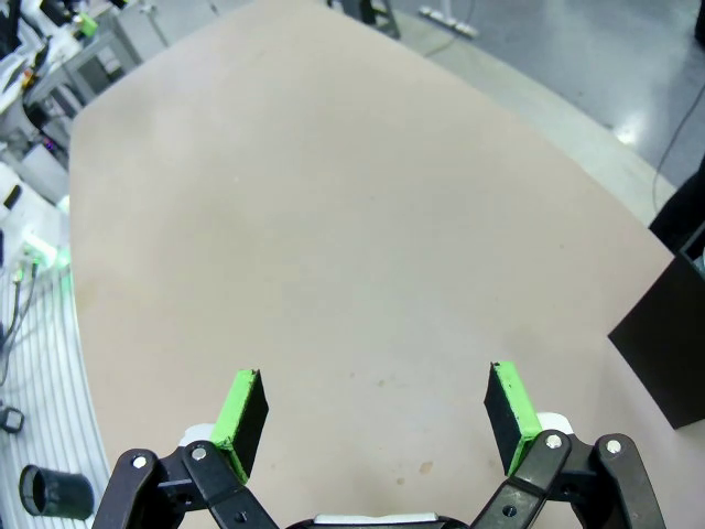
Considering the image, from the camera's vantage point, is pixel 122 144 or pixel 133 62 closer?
pixel 122 144

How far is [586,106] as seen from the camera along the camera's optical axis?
160.4 cm

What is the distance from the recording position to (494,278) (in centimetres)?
34.9

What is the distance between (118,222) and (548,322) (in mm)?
550

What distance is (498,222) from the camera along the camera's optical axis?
37.5 centimetres

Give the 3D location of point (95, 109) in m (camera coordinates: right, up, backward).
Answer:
(-0.584, 0.372, -0.729)

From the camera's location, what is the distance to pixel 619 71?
66.48 inches

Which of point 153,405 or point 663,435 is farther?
point 153,405

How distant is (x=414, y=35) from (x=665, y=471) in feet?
8.313

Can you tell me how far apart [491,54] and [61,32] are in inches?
91.25

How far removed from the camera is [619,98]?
1.588m

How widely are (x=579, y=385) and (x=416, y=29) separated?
2528mm

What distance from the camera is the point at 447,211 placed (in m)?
0.394

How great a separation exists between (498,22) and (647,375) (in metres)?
2.562

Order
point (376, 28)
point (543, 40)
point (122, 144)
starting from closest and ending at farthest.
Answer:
point (122, 144) → point (543, 40) → point (376, 28)

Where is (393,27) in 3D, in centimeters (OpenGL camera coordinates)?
(25.9, 152.7, -216.1)

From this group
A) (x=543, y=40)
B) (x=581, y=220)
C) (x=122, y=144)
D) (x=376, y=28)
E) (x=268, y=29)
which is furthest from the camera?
(x=376, y=28)

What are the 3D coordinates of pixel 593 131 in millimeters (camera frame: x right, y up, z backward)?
(1097, 645, -1520)

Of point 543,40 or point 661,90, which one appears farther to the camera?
point 543,40

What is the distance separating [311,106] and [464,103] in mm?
207

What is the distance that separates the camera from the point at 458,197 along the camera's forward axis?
0.398 m

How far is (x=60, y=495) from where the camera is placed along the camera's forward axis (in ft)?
1.326

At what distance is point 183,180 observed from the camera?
50.9 centimetres
